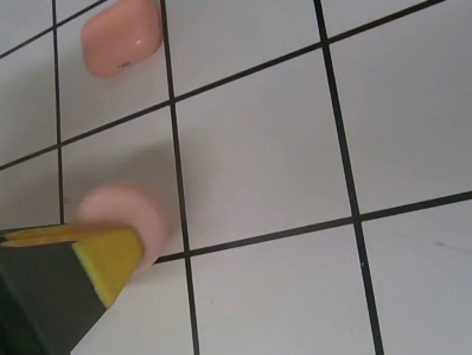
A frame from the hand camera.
Tell me how wide the salmon-pink case is.
1: 5.9 centimeters 2: 11.0 centimeters
Answer: 1
Work out how far the salmon-pink case is from the camera's viewpoint.
1: 30.4 centimeters 2: 66.2 centimeters
Answer: 1
